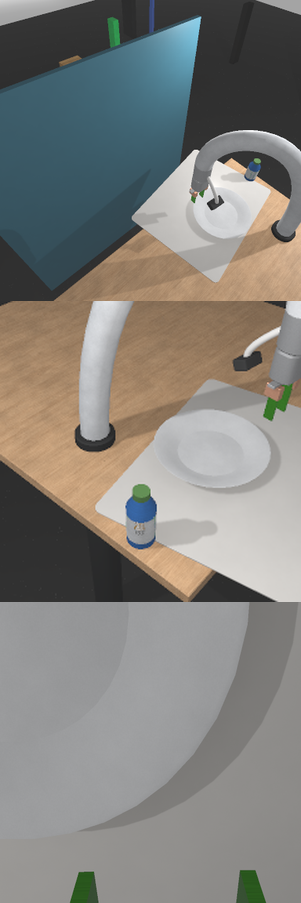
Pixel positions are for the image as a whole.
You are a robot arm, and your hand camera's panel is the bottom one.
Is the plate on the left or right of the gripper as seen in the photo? left
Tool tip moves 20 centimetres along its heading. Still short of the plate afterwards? no
